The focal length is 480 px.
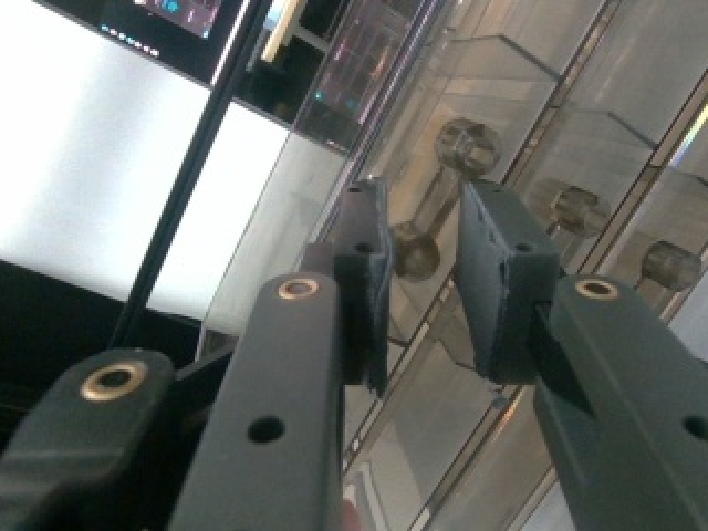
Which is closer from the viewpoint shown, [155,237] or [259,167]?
[155,237]

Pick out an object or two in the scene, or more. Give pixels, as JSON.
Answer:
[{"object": "drawer knob", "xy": [414, 253]}]

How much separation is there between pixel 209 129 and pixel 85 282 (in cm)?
41.3

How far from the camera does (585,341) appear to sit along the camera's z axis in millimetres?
65

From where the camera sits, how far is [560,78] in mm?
103

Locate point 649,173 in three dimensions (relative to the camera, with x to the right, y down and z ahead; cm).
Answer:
(7.3, -2.3, 11.3)

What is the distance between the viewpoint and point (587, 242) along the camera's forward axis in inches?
4.57

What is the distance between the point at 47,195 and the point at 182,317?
1.288 ft

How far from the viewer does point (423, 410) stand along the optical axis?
128mm

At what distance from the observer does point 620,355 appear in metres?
0.061

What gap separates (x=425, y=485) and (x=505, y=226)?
0.090 metres

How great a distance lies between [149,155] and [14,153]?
0.227 meters

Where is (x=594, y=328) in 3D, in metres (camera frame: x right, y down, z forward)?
(0.035, 0.009, 0.066)

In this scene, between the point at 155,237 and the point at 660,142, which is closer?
the point at 660,142

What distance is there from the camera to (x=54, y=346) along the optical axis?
1006 millimetres

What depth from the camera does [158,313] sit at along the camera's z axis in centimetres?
114.7

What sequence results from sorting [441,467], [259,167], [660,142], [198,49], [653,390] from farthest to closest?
[259,167] → [198,49] → [441,467] → [660,142] → [653,390]

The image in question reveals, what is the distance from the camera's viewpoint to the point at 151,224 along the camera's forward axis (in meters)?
1.020
